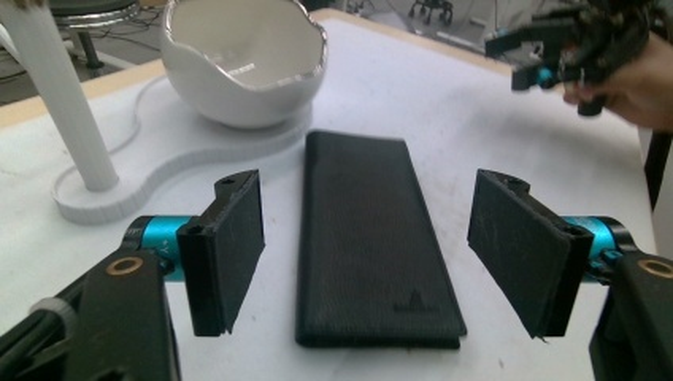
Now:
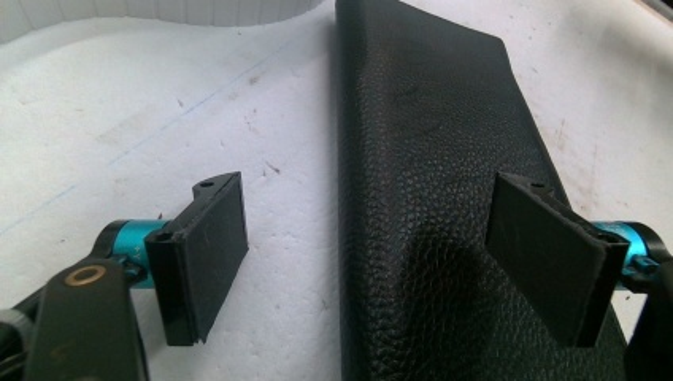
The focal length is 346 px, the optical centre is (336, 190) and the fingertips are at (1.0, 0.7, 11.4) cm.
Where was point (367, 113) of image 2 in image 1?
[316, 187]
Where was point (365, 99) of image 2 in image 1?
[314, 183]
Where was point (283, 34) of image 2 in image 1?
[279, 159]
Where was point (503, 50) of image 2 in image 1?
[404, 147]
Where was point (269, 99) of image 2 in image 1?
[271, 191]
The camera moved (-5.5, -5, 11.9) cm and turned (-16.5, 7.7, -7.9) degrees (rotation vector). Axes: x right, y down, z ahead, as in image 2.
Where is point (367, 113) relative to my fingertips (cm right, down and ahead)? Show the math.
Same point in image 1: (316, 187)
Lens distortion: small
With the camera's turn undone = (316, 187) rotated by (16.5, -7.7, 7.9) degrees = (274, 77)
Parallax in x = 274 - 367 = -93 px
Pixels from centre = 274 - 336 = -62 px
Depth = (focal length * move right - pixels from centre * move ahead) / parallax = (346 * (-5.5) - (-62) * 11.9) / (-93) = (-1903 - (-737.8)) / (-93) = -1165.2 / (-93) = 12.5 cm
Right of the camera = (x - centre x) * depth / focal length = (367 - 336) * 12.5 / 346 = 1.1 cm
Down from the camera = (y - centre y) * depth / focal length = (113 - 190) * 12.5 / 346 = -2.8 cm
From the fingertips = (right, down, depth) - fingertips = (1.1, -2.8, 12.5) - (1.0, 0.7, 11.4) = (0.1, -3.5, 1.1) cm
Between the fingers? no
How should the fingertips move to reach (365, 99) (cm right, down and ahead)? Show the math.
Same point in image 1: (314, 183)
Lens distortion: small
With the camera's turn undone = (314, 183) rotated by (16.5, -7.7, 7.9) degrees = (273, 72)
Parallax in x = 273 - 365 = -92 px
Pixels from centre = 273 - 336 = -63 px
Depth = (focal length * move right - pixels from centre * move ahead) / parallax = (346 * (-5.5) - (-63) * 11.9) / (-92) = (-1903 - (-749.7)) / (-92) = -1153.3 / (-92) = 12.5 cm
Right of the camera = (x - centre x) * depth / focal length = (365 - 336) * 12.5 / 346 = 1.0 cm
Down from the camera = (y - centre y) * depth / focal length = (99 - 190) * 12.5 / 346 = -3.3 cm
From the fingertips = (right, down, depth) - fingertips = (1.0, -3.3, 12.5) - (1.0, 0.7, 11.4) = (0.0, -4.0, 1.1) cm
Between the fingers? no
